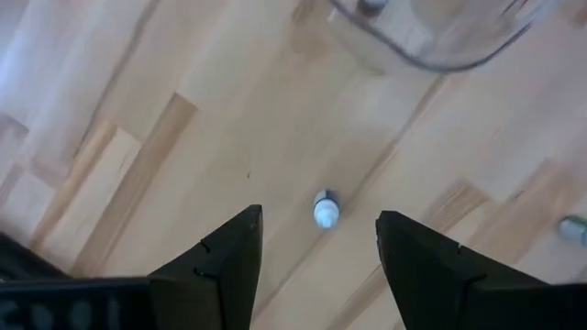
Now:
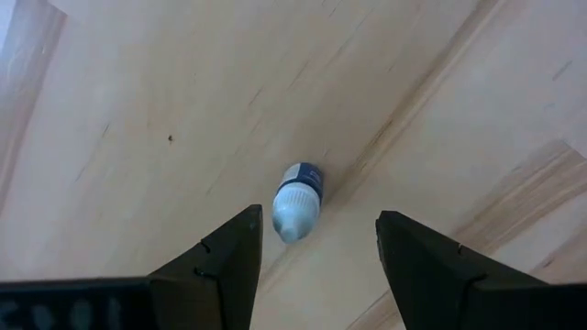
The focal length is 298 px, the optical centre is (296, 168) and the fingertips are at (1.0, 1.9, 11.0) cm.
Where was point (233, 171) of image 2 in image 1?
[285, 194]
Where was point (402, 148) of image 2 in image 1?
[382, 181]
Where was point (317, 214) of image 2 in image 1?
[338, 215]
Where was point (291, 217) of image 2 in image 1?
[327, 214]
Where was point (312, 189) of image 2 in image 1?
[334, 202]
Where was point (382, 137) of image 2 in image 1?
[371, 175]
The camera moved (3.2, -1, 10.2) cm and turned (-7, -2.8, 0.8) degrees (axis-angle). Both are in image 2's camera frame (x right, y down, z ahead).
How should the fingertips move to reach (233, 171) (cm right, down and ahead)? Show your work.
In image 1: (285, 194)
Lens distortion: small
Without the rotation = (285, 194) rotated by (7, 2.8, -0.8) degrees = (300, 158)
Parallax in x = 300 − 233 = 67 px
Pixels from centre = 300 − 296 = 4 px
Depth = (focal length × move right − pixels from centre × move ahead) / parallax = (298 × 3.2 − 4 × 10.2) / 67 = (953.6 − 40.8) / 67 = 912.8 / 67 = 13.6 cm
Right of the camera = (x − centre x) × depth / focal length = (233 − 296) × 13.6 / 298 = -2.9 cm
Down from the camera = (y − centre y) × depth / focal length = (171 − 168) × 13.6 / 298 = 0.1 cm
From the fingertips = (right, down, depth) − fingertips = (-2.9, 0.1, 13.6) − (1.0, 1.9, 11.0) = (-3.9, -1.8, 2.6) cm
Between the fingers? no
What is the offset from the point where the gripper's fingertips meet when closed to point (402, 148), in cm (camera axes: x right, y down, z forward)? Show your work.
In image 1: (382, 181)
Lens distortion: small
Without the rotation = (382, 181) rotated by (7, 2.8, -0.8) degrees = (398, 143)
Parallax in y = 143 − 148 = -5 px, too small to triangulate
Estimated depth ≈ 12.7 cm
Right of the camera = (x − centre x) × depth / focal length = (402 − 296) × 12.7 / 298 = 4.5 cm
Down from the camera = (y − centre y) × depth / focal length = (148 − 168) × 12.7 / 298 = -0.9 cm
From the fingertips = (right, down, depth) − fingertips = (4.5, -0.9, 12.7) − (1.0, 1.9, 11.0) = (3.5, -2.8, 1.7) cm
Between the fingers? no
